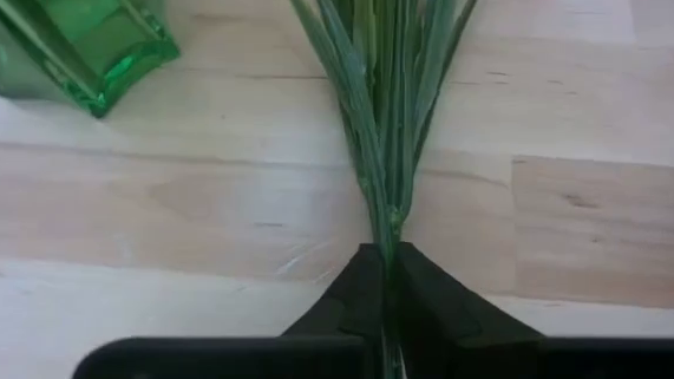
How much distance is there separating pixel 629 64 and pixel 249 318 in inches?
5.60

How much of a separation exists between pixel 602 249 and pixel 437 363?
2.85 inches

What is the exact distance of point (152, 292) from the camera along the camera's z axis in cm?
10.2

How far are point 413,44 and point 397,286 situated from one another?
7.0cm

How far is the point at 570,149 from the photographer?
0.374 ft

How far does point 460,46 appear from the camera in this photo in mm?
122

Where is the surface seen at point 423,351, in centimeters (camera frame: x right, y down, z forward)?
(1.7, 3.1, 7.2)

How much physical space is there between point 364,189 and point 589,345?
0.077 meters

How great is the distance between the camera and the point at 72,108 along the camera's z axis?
4.56 inches

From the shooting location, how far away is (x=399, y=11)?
0.364ft

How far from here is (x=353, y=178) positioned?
0.363 feet

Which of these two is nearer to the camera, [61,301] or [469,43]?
[61,301]

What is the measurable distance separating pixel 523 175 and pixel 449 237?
0.030m

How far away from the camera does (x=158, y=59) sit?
11.9cm

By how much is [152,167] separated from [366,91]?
6.5 cm

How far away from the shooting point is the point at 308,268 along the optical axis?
10.4cm

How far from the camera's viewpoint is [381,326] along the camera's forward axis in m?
0.063

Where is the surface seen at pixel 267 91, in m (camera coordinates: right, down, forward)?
(-0.021, -0.030, 0.118)

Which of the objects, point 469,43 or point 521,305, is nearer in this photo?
point 521,305

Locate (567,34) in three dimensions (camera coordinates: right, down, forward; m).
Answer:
(0.077, -0.052, 0.125)
